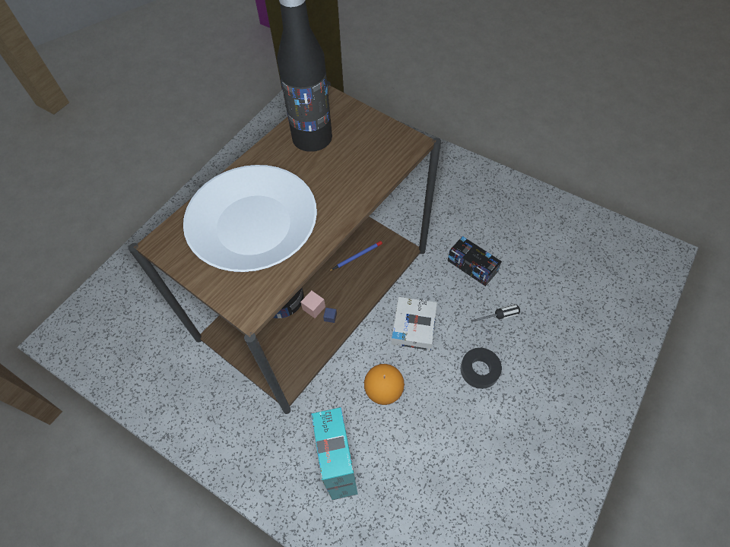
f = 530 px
straight-line distance pixel [11, 463] to the pen at pixel [357, 255]:
151.2 cm
lens-to-pixel [11, 463] distance:
173.2 cm
camera-to-box at pixel [474, 260] distance:
96.9 cm
distance between pixel [350, 239] and the box at pixel [474, 260]:
24.2 cm
pixel [167, 212] to pixel [271, 543] dist:
108.0 cm
more distant: pixel [695, 68] or pixel [167, 212]:
Pixel [695, 68]
pixel [379, 38] depth from viewpoint:
283.7 cm
distance camera to the pen at pixel [357, 255]:
100.9 cm
